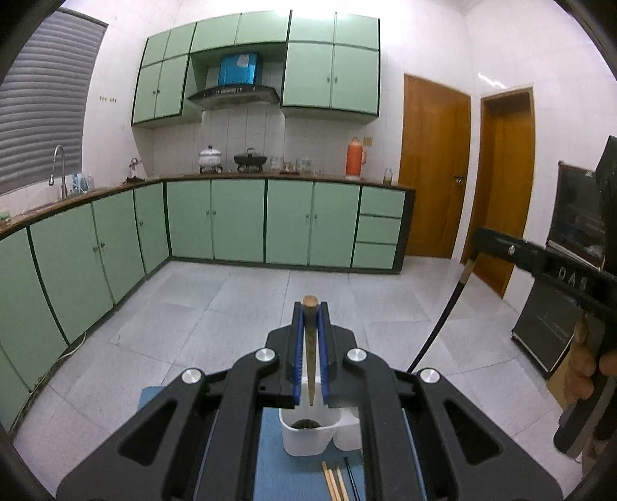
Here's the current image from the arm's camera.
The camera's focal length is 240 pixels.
Q1. The point at [313, 222] is how far from the camera? Round it.
A1. approximately 186 centimetres

Q2. What's the z-distance of the point at [227, 151] from the camera? Round it.
A2. approximately 214 centimetres

Q3. Judging by depth only, is the point at [360, 355] nearer to the viewer than the white utensil holder at pixel [305, 439]? (Y/N)
A3. Y

Q4. i need the depth for the point at [266, 274]
Round it.
A4. approximately 191 centimetres

Q5. Which is farther out, the point at [374, 86] or the point at [462, 126]?
A5. the point at [462, 126]

Q6. How far does the point at [338, 80] lie from the point of view of this shot? Round it.
A6. approximately 152 centimetres

Q7. If you stretched a string from the white utensil holder at pixel [305, 439] straight to the point at [360, 355], how long would it be? Round it.
A7. approximately 22 centimetres

